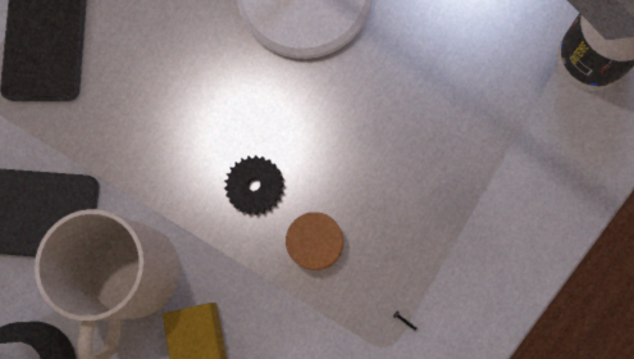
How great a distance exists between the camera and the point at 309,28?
2.222 ft

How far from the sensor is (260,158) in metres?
0.67

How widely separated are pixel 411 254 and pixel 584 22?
0.23 m

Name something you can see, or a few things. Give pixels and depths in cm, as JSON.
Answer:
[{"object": "phone", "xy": [45, 23], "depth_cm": 70.7}, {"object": "box", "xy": [197, 357], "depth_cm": 63.5}]

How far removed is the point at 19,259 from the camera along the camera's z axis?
0.69 metres

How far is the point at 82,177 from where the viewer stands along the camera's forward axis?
0.68 m

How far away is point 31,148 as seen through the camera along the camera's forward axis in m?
0.70

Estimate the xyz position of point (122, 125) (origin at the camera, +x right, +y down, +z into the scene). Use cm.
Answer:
(-16.6, -4.7, 69.6)

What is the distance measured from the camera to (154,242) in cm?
61.5

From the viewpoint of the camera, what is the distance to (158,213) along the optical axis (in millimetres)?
682

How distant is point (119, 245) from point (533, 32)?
390mm

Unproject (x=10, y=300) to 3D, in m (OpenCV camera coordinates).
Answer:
(-0.253, 0.100, 0.681)

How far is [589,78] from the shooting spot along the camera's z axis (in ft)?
2.10
